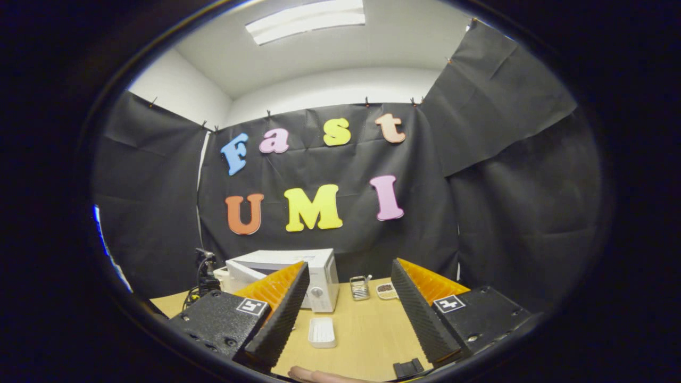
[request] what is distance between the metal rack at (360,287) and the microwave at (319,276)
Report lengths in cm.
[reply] 27.2
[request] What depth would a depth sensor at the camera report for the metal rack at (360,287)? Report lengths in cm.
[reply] 66.1
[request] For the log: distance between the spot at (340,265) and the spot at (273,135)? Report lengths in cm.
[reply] 111.6
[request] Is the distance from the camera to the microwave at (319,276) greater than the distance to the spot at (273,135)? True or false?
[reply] False
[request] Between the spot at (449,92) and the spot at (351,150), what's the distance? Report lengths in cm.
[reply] 83.1
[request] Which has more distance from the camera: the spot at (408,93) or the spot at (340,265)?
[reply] spot at (408,93)
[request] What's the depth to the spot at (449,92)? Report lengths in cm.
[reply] 71.7
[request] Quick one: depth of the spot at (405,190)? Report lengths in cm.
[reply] 98.3
